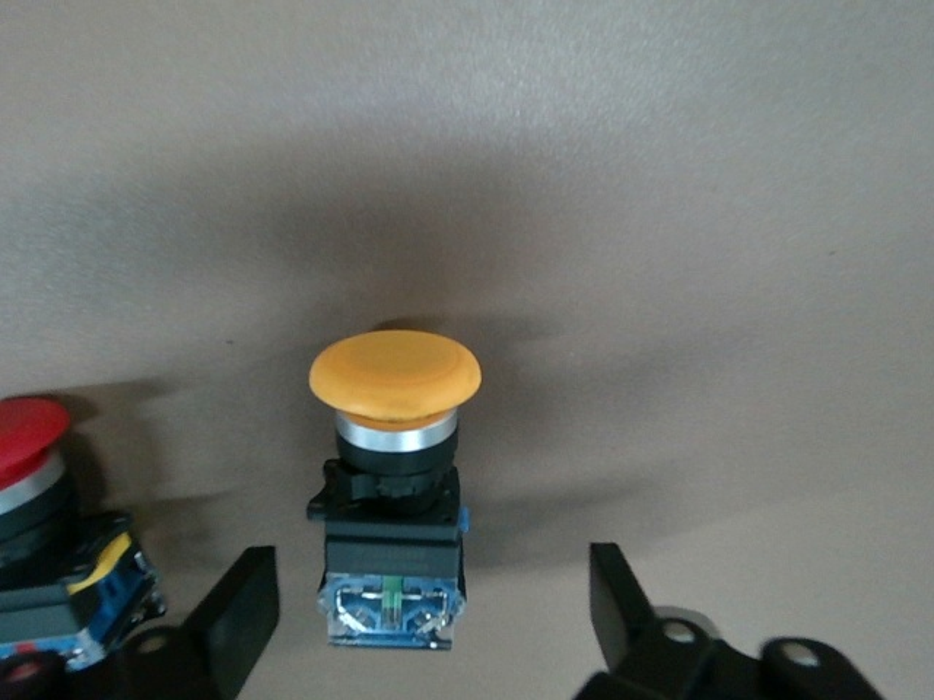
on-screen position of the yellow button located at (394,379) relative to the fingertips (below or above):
above
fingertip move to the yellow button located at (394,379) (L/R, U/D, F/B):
left by 0.006 metres, up by 0.058 metres and back by 0.031 metres
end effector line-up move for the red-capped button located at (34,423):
left by 0.098 metres and up by 0.045 metres
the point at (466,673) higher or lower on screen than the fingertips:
lower
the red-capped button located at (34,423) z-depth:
0.139 metres
